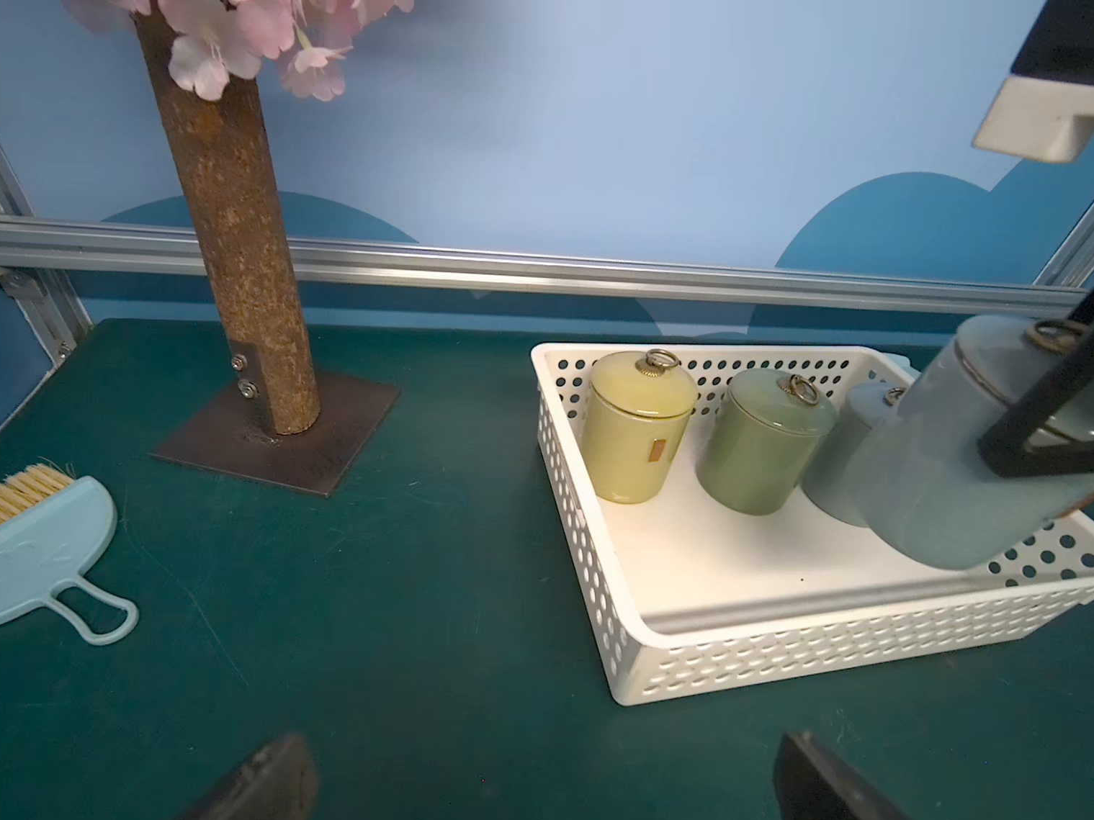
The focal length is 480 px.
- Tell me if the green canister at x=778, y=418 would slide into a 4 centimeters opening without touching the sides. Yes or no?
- No.
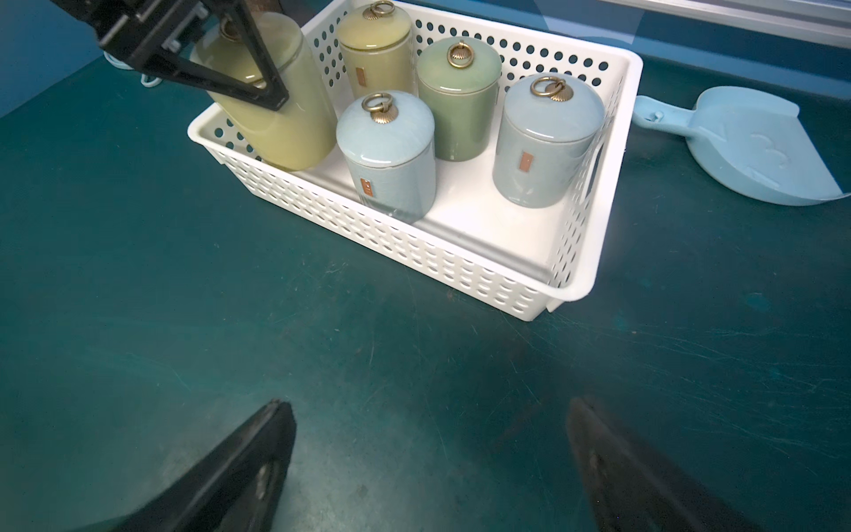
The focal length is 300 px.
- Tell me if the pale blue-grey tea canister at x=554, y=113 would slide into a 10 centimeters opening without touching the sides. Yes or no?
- Yes.
